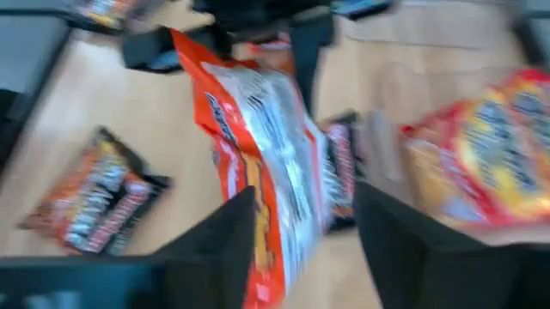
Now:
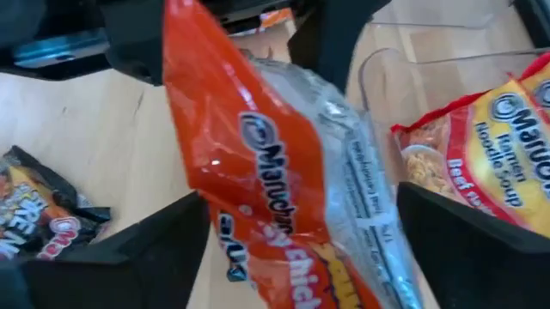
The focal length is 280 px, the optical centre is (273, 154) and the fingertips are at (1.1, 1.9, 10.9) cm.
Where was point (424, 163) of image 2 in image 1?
[425, 155]
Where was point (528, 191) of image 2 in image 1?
[504, 177]
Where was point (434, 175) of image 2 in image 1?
[432, 164]
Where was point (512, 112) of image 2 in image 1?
[492, 114]
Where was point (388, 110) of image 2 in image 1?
[397, 112]
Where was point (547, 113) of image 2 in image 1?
[519, 116]
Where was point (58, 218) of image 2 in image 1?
[131, 181]
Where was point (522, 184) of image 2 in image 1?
[500, 172]
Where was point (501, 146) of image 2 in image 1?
[484, 141]
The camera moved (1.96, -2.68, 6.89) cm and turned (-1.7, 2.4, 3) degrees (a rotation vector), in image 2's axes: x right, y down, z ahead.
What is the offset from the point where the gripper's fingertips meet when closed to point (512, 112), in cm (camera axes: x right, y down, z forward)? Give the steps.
Match in image 1: (492, 114)
Lens distortion: small
Corrected for the turn = (492, 114) rotated by (1.7, -2.4, -3) degrees = (472, 96)
Parallax in x = 472 - 512 = -40 px
Pixels from centre = 472 - 273 = 199 px
Depth = (focal length * move right - pixels from centre * move ahead) / parallax = (280 * 1.96 - 199 * 6.89) / (-40) = (548.8 - 1371.11) / (-40) = -822.31 / (-40) = 20.6 cm
Right of the camera ≈ 17.9 cm
Down from the camera ≈ -3.2 cm
From the fingertips = (right, down, depth) - fingertips = (17.9, -3.2, 20.6) - (1.1, 1.9, 10.9) = (16.8, -5.1, 9.7) cm
Would closing now pinch that exact spot? no
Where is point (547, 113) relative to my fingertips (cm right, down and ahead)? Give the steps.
Match in image 1: (519, 116)
Lens distortion: small
Corrected for the turn = (519, 116) rotated by (1.7, -2.4, -3) degrees = (498, 97)
Parallax in x = 498 - 547 = -49 px
Pixels from centre = 498 - 273 = 225 px
Depth = (focal length * move right - pixels from centre * move ahead) / parallax = (280 * 1.96 - 225 * 6.89) / (-49) = (548.8 - 1550.25) / (-49) = -1001.45 / (-49) = 20.4 cm
Right of the camera ≈ 20.3 cm
Down from the camera ≈ -3.0 cm
From the fingertips = (right, down, depth) - fingertips = (20.3, -3.0, 20.4) - (1.1, 1.9, 10.9) = (19.2, -4.9, 9.5) cm
Would closing now pinch that exact spot? no
